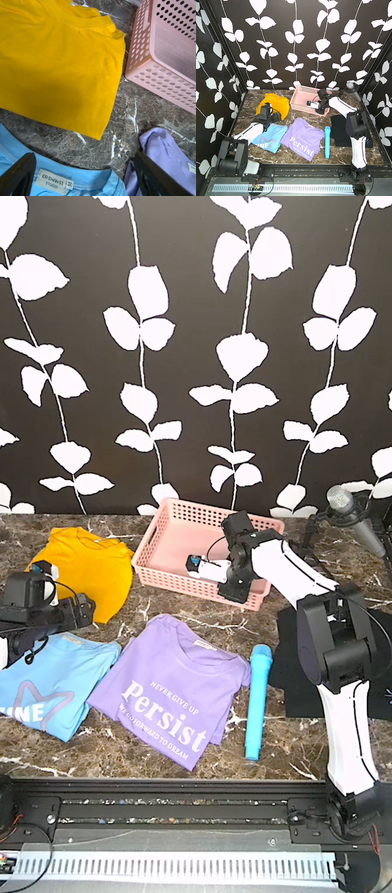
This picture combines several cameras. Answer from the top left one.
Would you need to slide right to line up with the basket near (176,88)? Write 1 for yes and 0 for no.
1
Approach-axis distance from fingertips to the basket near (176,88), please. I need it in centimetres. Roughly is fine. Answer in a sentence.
The approach-axis offset between the TCP and the basket near (176,88) is 14 centimetres.
